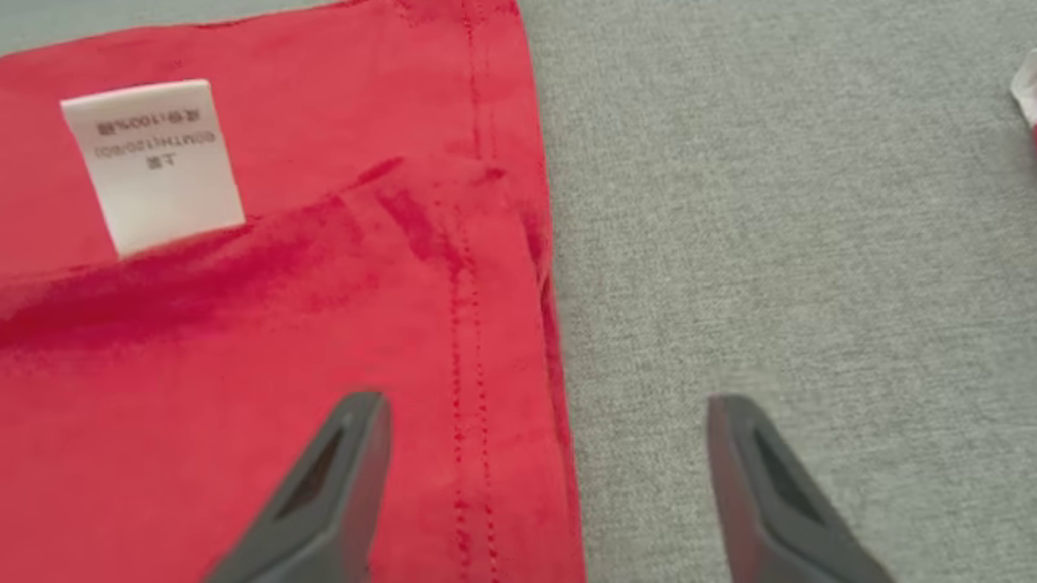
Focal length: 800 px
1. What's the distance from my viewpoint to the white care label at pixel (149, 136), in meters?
0.15 meters
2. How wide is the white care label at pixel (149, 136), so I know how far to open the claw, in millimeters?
26 millimeters
